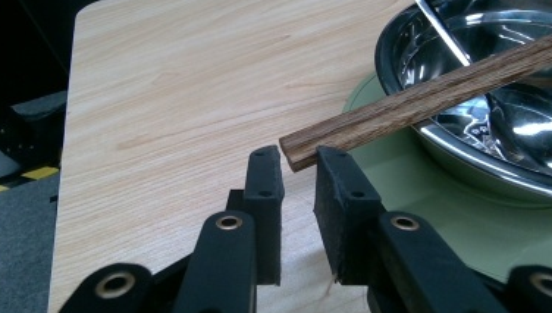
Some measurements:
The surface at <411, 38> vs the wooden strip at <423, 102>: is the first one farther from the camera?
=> Yes.
